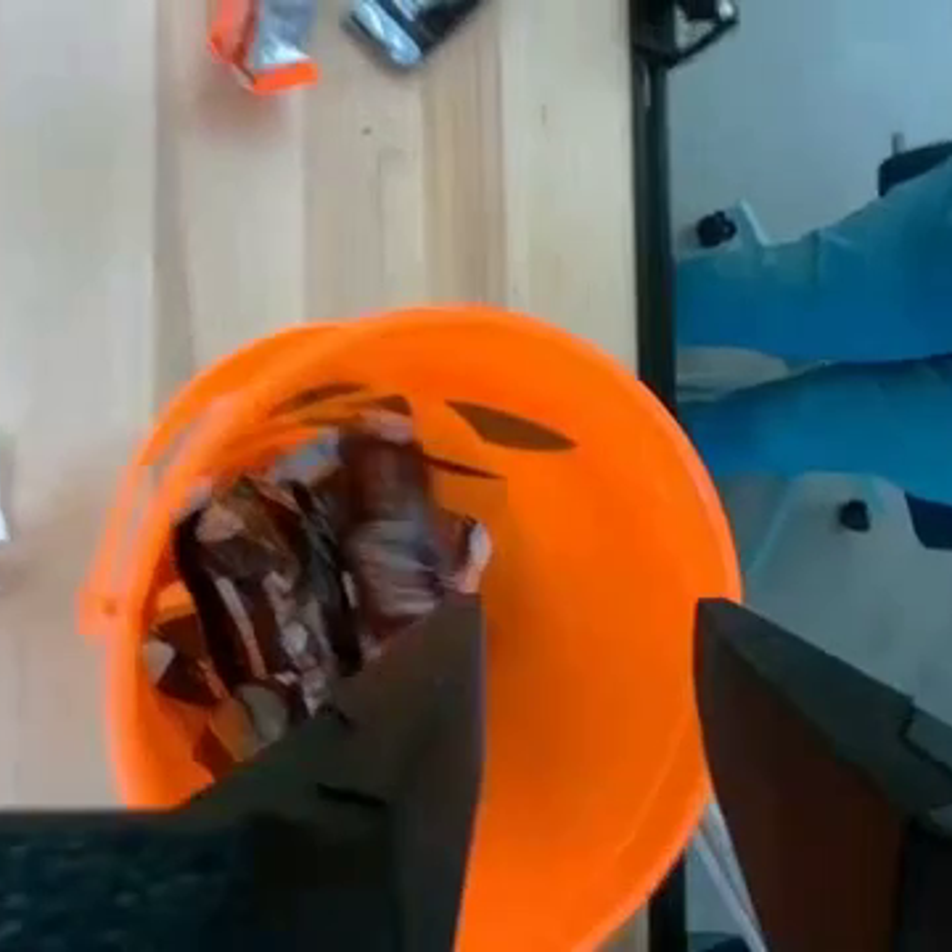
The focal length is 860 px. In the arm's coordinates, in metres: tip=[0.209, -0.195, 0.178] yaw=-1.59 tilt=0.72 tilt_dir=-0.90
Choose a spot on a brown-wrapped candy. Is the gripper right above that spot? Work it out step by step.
Brown-wrapped candy: at (297, 569)
Spot straight below the gripper: (268, 595)
Error right in the picture: about 0.009 m
Error up in the picture: about 0.006 m
Picture right, in the arm's axes = (cos(yaw), sin(yaw)) = (cos(-1.59), sin(-1.59)) = (-0.019, -1.000)
Picture up, in the arm's axes = (-sin(yaw), cos(yaw)) = (1.000, -0.019)
Move = error right * picture right + error up * picture up = 0.009 * (-0.019, -1.000) + 0.006 * (1.000, -0.019) = (0.006, -0.009) m
Goal = tip + move = (0.209, -0.195) + (0.006, -0.009) = (0.215, -0.204) m
Distance to move = sqrt(0.006^2 + (-0.009)^2) = 0.011 m
Lined up (within 0.02 m)? 0.011 < 0.02, so yes
